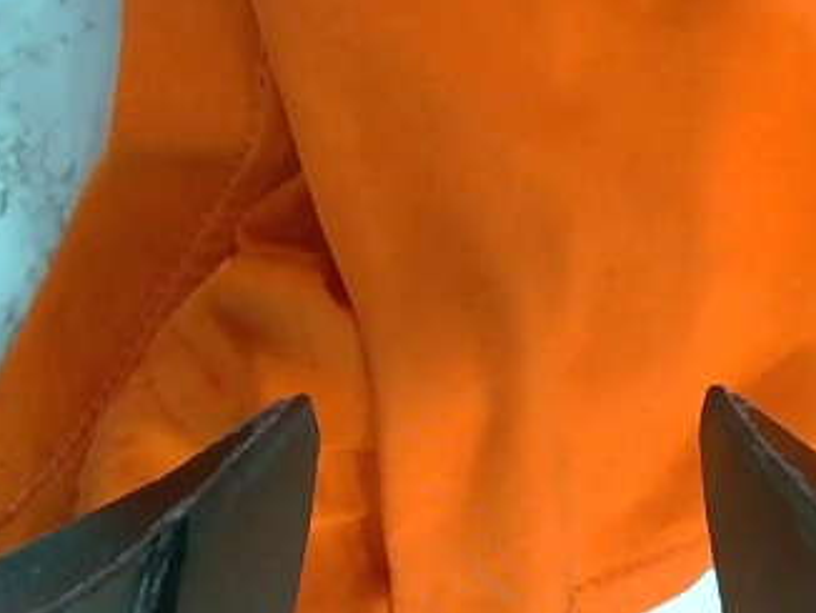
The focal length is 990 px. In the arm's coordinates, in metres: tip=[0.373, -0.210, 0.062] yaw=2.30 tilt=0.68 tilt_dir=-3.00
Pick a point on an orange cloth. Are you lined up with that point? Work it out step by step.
Orange cloth: at (609, 53)
Where the gripper would land if lowered straight down: (452, 367)
Offset right in the picture ≈ 0.031 m
Offset up in the picture ≈ 0.051 m
Picture right, in the arm's axes = (cos(yaw), sin(yaw)) = (cos(2.30), sin(2.30)) = (-0.666, 0.746)
Picture up, in the arm's axes = (-sin(yaw), cos(yaw)) = (-0.746, -0.666)
Move = offset right * picture right + offset up * picture up = 0.031 * (-0.666, 0.746) + 0.051 * (-0.746, -0.666) = (-0.059, -0.011) m
Goal = tip + move = (0.373, -0.210) + (-0.059, -0.011) = (0.314, -0.221) m
Length of the move = sqrt((-0.059)^2 + (-0.011)^2) = 0.060 m
Lined up (within 0.02 m)? 0.060 >= 0.02, so no
